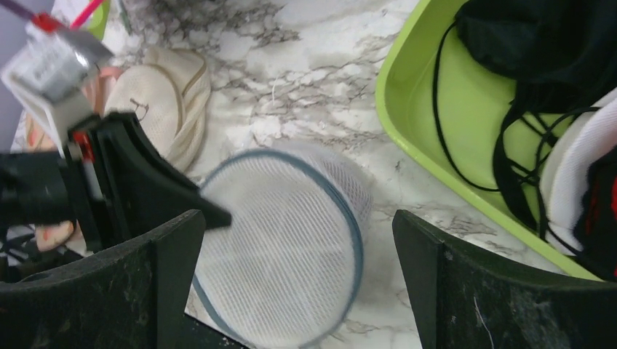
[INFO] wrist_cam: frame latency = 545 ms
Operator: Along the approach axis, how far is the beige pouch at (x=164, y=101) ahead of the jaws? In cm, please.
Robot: 26.7 cm
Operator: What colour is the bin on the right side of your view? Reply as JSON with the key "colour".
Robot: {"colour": "green"}
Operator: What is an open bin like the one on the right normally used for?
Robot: It is normally used for holding and storing loose items.
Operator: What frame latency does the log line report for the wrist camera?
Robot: The log line reports a frame latency of 545 ms.
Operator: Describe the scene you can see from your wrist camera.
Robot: Two dark gripper fingers reach in from the lower edge over a marble-patterned surface, with a white mesh item with a grey-blue rim between them. On the right is a green bin holding black fabric, dark cords and something white. On the left, a black and white mechanical-looking object is in front of a beige, rounded fabric item.
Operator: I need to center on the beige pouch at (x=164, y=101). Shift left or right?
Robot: Left
